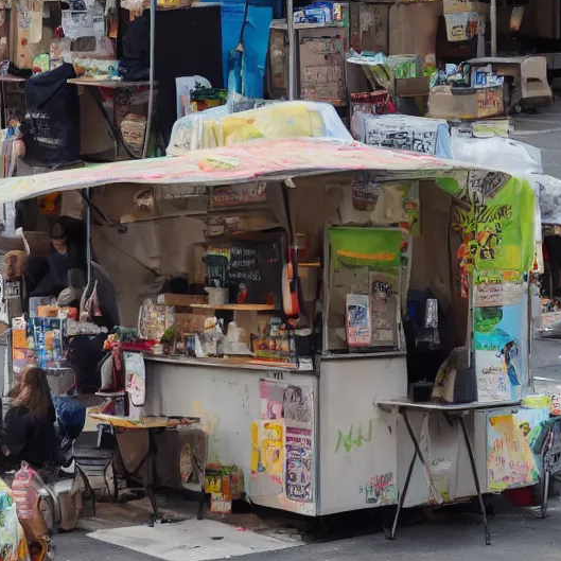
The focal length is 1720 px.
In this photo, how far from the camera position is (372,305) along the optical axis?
10785mm

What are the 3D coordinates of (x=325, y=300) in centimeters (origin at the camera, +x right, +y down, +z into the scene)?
(28, 12, 1064)

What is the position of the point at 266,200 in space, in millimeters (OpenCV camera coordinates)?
(-88, -508, 10957)

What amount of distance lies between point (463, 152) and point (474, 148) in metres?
0.12

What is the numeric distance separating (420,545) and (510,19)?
15139mm

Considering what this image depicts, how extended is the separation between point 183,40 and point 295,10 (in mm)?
1439

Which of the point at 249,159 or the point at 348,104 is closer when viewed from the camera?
the point at 249,159

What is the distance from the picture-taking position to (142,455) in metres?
11.6

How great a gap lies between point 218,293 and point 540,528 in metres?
2.64

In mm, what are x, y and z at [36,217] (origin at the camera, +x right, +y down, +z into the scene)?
(-1758, -451, 12353)

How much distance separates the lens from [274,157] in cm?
1040

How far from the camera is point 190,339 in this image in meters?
11.2

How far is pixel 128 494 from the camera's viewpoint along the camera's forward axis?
11.5 metres

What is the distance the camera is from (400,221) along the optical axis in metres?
11.0

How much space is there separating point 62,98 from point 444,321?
8.92 metres

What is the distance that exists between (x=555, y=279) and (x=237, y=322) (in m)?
7.14

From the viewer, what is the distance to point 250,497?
11.0 meters

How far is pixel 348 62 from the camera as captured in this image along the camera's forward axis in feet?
63.0

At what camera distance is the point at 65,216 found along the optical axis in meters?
12.2

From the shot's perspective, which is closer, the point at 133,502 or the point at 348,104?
the point at 133,502
